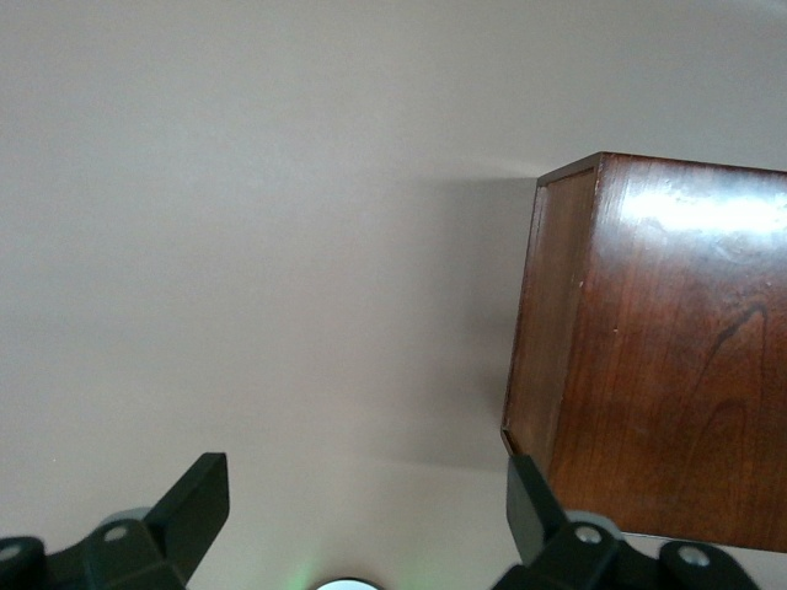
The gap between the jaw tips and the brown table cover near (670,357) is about 361 mm.
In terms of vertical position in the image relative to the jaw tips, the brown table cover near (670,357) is further up.
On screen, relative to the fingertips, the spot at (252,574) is lower.
